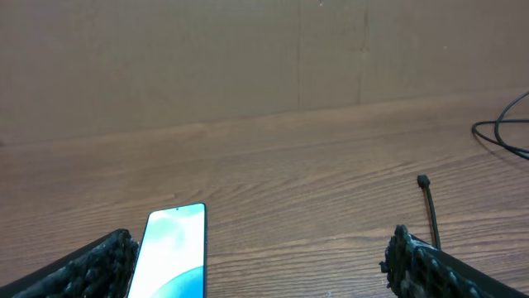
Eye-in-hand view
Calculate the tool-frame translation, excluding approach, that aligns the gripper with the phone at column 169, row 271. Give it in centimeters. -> The in-plane displacement from the gripper axis to the phone at column 169, row 271 amounts to 9.8 cm to the left and 16.4 cm down.
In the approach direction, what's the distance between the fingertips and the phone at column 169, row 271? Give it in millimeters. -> The approach depth from the fingertips to the phone at column 169, row 271 is about 122 mm.
